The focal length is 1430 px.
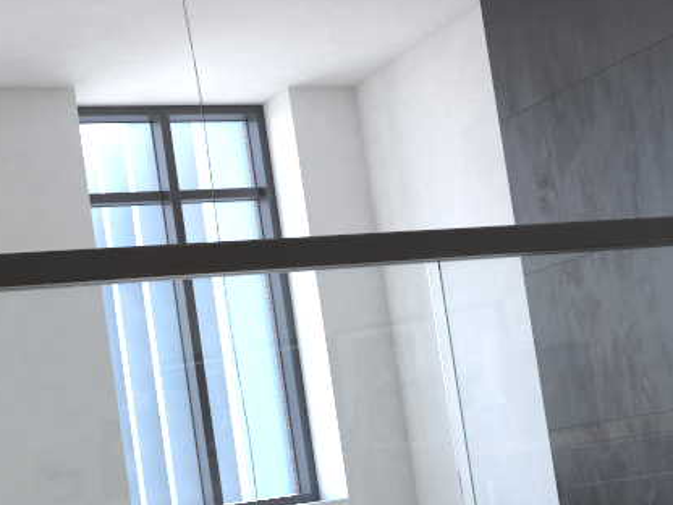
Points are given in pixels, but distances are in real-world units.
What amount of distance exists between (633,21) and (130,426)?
4351mm

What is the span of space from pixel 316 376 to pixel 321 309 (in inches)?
4.4

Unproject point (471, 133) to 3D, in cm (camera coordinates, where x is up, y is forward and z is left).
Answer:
(61, 764, -70)

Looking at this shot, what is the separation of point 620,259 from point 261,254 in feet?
2.45

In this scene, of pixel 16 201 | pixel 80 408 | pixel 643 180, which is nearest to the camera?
pixel 80 408

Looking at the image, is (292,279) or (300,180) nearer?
(292,279)

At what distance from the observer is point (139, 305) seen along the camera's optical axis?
7.28ft

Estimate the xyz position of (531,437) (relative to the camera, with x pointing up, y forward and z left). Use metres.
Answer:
(-0.33, 2.52, -0.34)

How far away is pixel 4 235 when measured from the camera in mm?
7438

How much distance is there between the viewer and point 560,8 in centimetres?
646

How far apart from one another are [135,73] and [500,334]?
5496 mm

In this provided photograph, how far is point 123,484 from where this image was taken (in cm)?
214

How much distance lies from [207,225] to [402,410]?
620 cm

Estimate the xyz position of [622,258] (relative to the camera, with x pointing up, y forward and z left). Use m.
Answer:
(-0.01, 2.69, -0.53)

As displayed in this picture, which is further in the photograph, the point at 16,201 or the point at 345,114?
the point at 345,114

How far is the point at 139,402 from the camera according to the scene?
2.18m

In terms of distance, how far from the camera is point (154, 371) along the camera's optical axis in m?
2.20

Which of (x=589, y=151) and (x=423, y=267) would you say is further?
(x=589, y=151)

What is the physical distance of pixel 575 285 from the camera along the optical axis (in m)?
2.63

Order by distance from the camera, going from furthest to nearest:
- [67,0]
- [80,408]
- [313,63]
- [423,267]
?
1. [313,63]
2. [67,0]
3. [423,267]
4. [80,408]

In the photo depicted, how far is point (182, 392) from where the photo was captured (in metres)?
2.22

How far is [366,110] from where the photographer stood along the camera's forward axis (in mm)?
8561

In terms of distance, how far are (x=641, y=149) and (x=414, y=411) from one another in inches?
152
